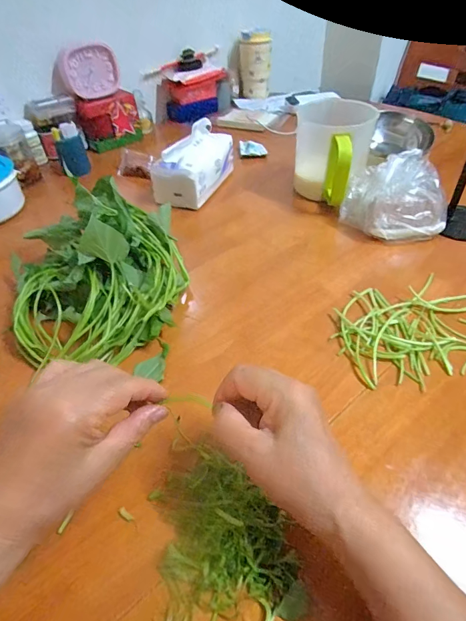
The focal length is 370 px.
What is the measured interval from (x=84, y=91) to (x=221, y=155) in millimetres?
412

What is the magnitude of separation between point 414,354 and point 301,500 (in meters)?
0.251

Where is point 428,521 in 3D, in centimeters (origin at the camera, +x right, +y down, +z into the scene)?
(15.3, 16.6, 29.1)

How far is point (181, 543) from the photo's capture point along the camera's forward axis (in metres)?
0.288

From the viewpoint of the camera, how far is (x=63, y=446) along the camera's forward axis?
0.224m

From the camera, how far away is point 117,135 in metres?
0.895

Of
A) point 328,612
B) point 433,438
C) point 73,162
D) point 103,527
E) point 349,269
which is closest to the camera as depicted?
point 328,612

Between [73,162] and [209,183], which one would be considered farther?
[73,162]

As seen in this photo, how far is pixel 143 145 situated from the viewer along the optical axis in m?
1.023

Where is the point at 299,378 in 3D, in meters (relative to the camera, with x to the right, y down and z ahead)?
(0.071, 0.072, 0.395)

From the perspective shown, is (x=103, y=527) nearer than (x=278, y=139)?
Yes

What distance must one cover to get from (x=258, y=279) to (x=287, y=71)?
1054mm

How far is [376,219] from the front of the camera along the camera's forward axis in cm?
54.7

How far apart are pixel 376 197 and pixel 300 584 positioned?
48.3 cm

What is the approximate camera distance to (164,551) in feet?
0.947

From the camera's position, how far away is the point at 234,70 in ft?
3.542

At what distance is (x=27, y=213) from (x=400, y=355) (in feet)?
2.284

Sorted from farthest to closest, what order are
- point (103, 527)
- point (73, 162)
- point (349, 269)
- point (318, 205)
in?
1. point (73, 162)
2. point (318, 205)
3. point (349, 269)
4. point (103, 527)

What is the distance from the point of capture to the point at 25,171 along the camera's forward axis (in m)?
0.789

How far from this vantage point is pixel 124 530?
30.3cm

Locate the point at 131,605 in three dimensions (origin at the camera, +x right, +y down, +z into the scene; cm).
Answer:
(-7.3, 21.4, 26.9)

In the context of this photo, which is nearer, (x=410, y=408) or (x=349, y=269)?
(x=410, y=408)

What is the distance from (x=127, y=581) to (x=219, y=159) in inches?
24.78
